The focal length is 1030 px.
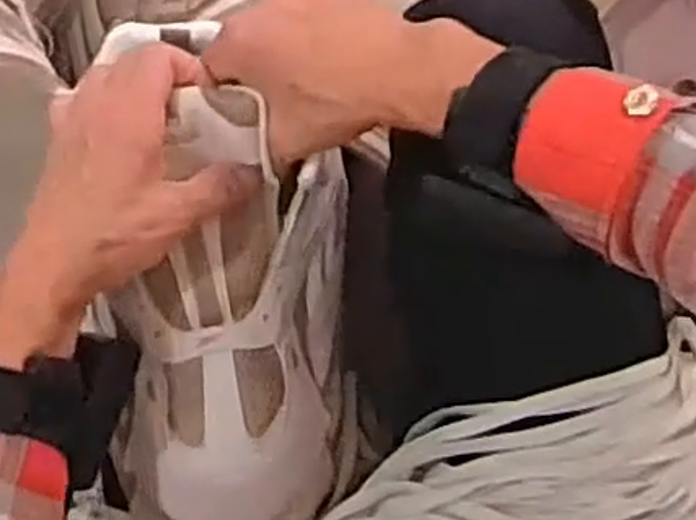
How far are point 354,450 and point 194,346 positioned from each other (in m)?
0.114

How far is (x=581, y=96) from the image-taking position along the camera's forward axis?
38.4cm

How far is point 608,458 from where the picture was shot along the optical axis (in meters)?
0.477

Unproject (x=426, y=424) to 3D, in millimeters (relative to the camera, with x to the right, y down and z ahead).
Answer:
(40, 85, 530)

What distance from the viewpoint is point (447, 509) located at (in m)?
0.492

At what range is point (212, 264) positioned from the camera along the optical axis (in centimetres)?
48.2

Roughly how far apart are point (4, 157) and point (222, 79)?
19.1cm

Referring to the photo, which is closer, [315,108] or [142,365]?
[315,108]

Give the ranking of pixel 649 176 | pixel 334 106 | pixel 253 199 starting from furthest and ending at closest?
pixel 253 199 > pixel 334 106 > pixel 649 176

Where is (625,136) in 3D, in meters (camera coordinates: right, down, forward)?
(0.099, -0.044, 0.368)

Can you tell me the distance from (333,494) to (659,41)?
0.598 m

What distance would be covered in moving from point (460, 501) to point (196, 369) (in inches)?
5.58

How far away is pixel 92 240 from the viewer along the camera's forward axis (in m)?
0.437

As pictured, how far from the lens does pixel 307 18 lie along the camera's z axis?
444mm

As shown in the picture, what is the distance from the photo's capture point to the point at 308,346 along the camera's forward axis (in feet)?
1.698

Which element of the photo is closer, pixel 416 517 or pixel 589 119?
pixel 589 119

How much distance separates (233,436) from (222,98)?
0.153 m

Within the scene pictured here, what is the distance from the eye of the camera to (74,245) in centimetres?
43.5

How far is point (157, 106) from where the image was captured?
0.465 m

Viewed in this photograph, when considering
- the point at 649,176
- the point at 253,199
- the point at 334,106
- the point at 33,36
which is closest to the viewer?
the point at 649,176

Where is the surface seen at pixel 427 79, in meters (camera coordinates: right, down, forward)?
(0.033, -0.074, 0.424)

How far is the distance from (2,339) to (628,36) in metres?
0.684
